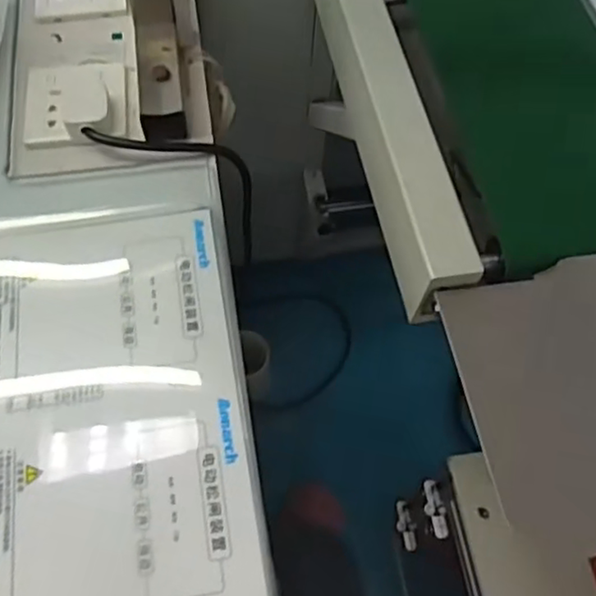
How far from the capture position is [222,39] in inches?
37.77

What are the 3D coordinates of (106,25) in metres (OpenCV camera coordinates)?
(-0.187, -0.265, 0.599)

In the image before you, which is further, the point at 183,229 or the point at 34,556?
the point at 183,229

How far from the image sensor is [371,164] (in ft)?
1.786

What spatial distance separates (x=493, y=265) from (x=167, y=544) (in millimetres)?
297

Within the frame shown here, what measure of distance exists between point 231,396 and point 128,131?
260 millimetres

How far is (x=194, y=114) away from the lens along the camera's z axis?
556 mm

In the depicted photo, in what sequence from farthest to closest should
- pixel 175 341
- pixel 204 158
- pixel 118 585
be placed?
1. pixel 204 158
2. pixel 175 341
3. pixel 118 585

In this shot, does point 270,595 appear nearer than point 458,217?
Yes

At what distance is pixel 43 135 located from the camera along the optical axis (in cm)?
53.2

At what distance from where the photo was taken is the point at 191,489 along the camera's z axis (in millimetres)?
385

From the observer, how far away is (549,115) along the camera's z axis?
498 mm

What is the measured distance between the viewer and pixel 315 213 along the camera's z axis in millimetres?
962

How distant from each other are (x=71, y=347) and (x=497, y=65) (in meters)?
0.390

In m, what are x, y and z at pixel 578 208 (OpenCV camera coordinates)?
(0.212, -0.070, 0.493)

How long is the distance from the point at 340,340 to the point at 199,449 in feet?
3.118

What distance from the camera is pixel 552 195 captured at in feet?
1.638

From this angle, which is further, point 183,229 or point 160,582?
point 183,229

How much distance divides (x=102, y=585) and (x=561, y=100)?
0.461 meters

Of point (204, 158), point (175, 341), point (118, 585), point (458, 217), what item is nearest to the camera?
point (118, 585)

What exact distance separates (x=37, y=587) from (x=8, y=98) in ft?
1.289

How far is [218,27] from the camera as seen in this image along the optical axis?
0.948 meters

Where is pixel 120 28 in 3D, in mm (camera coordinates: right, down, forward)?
(-173, -262, 599)
